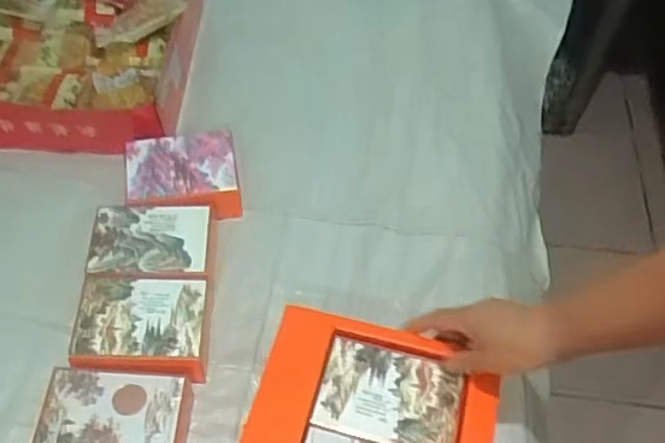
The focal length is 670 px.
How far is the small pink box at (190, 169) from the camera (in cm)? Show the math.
Opposite edges: (125, 175), (238, 175)
True span ≈ 13.1 cm
Apparent span = 238 - 125 = 113 px
Distance = focal length * true span / apparent span = 670 * 13.1 / 113 = 77.7 cm
